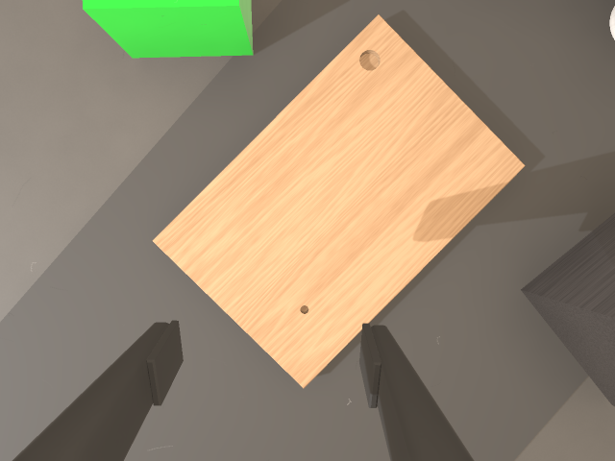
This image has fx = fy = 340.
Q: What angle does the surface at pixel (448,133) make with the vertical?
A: 90°
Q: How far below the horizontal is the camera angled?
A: 88°
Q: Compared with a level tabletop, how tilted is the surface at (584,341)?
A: 90°
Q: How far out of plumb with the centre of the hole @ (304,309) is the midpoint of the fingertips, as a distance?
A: 13 millimetres
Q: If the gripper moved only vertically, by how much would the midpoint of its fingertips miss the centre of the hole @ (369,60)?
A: 132 millimetres
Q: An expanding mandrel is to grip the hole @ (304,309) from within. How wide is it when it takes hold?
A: 4 millimetres
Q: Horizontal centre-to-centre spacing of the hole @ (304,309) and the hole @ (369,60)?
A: 135 millimetres
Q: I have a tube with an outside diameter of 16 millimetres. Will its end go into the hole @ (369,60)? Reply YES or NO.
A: NO
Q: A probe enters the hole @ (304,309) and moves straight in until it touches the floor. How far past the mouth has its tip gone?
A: 5 millimetres
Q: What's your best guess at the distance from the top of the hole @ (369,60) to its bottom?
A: 4 millimetres
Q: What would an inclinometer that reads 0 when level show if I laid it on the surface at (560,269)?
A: 90°
